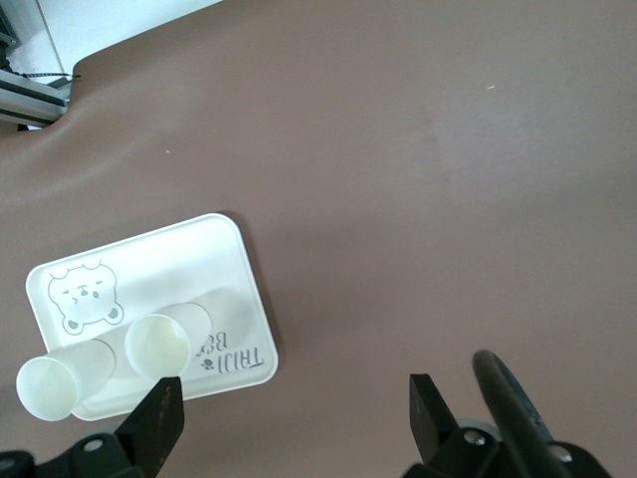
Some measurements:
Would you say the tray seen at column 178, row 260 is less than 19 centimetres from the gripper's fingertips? no
